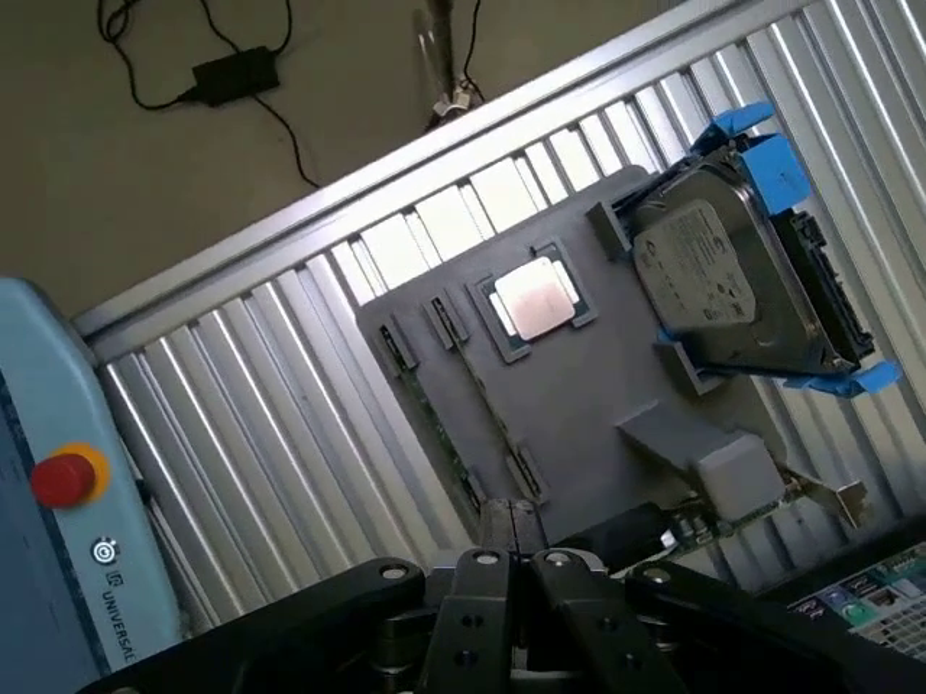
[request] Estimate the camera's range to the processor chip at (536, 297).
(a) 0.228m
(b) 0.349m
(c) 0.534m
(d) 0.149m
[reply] (b)
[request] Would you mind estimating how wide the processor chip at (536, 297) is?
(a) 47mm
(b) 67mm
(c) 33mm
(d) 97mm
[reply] (a)
